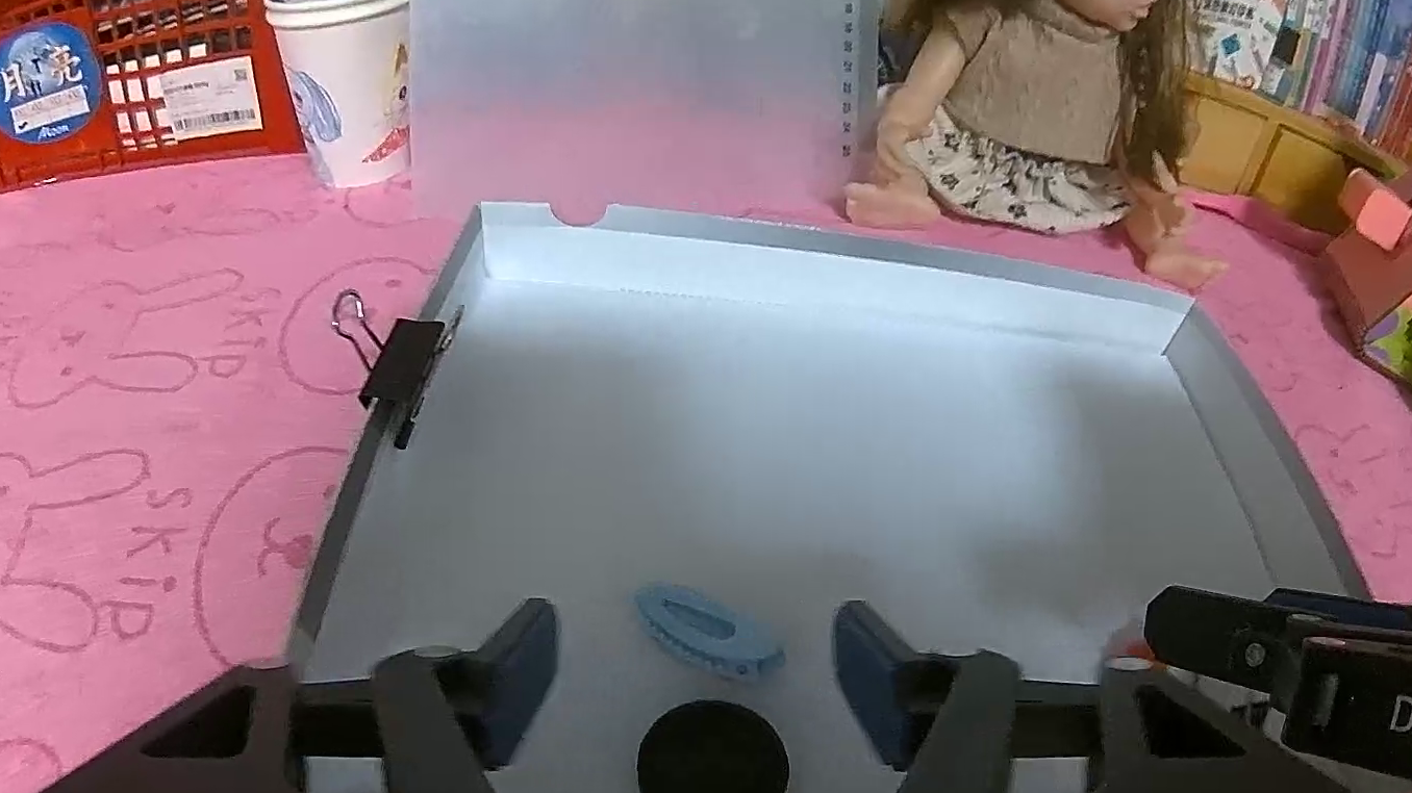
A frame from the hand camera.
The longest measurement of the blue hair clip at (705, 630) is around four centimetres.
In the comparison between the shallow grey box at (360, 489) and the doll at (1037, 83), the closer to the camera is the shallow grey box.
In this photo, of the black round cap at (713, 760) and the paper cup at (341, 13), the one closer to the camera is the black round cap.
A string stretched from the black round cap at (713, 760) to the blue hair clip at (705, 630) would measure three centimetres.
